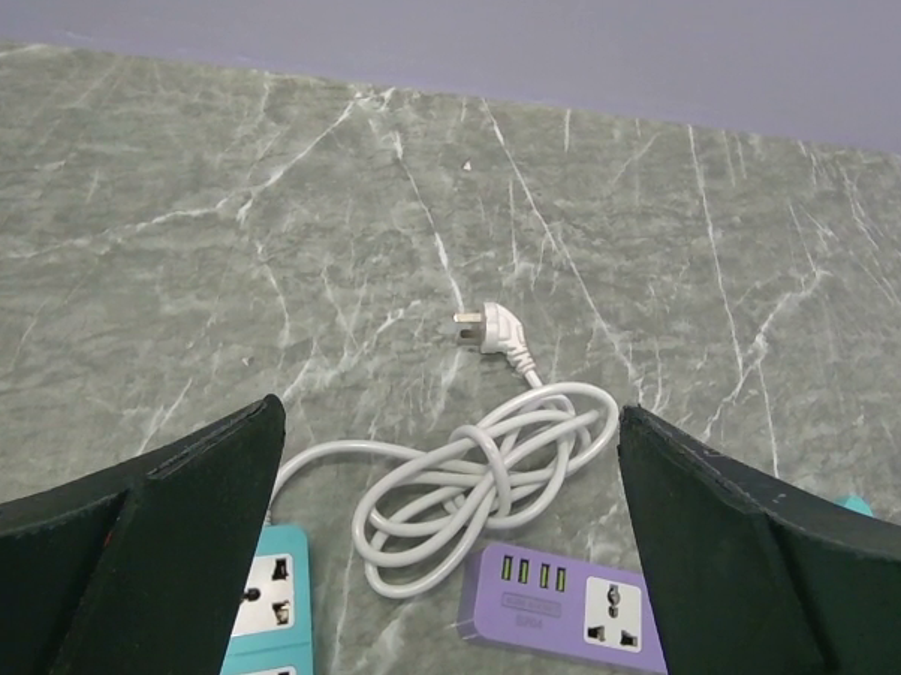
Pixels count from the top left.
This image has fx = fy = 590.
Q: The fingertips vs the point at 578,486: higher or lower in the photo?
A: Higher.
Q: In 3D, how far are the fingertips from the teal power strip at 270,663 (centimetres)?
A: Approx. 18.7 centimetres.
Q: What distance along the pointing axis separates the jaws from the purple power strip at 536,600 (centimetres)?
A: Approx. 1.2 centimetres.
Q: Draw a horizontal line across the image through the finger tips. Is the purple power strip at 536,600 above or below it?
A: Below.
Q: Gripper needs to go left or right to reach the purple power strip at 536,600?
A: Right.
